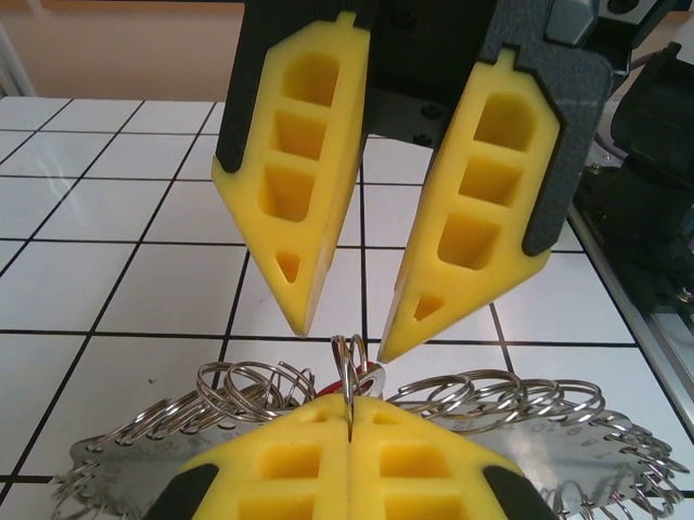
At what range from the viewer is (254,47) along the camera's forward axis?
85 millimetres

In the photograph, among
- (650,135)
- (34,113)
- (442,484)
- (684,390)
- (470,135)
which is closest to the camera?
(442,484)

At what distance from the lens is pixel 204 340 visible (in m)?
0.309

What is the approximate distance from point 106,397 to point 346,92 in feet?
0.898

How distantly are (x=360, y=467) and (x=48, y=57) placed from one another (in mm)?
770

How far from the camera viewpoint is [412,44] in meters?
0.108

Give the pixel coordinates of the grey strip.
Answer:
[607,450]

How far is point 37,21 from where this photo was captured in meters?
0.582

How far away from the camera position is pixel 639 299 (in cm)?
33.6

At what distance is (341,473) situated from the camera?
0.205 feet

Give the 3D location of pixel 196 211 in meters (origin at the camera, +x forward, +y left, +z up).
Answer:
(0.416, 0.144, 0.049)

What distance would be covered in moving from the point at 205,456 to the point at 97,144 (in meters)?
0.543

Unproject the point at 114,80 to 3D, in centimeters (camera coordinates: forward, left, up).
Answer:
(63.2, 34.3, 27.0)

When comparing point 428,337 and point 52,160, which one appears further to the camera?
point 52,160

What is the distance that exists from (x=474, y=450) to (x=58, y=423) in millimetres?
286

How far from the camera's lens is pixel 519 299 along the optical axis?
0.341 m

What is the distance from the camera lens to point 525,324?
1.059 ft

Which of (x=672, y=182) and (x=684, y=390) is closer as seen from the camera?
(x=684, y=390)
